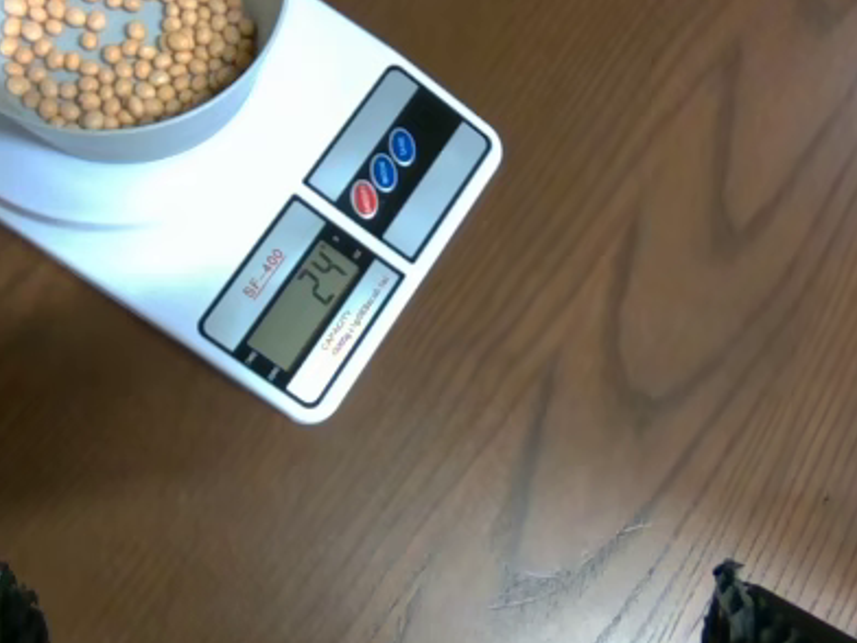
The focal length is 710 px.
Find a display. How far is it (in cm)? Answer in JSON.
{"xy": [291, 322], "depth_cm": 27.7}
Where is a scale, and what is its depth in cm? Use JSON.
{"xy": [263, 239], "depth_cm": 27.8}
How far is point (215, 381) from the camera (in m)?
0.29
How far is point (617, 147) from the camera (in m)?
0.33
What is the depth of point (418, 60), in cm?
32.5
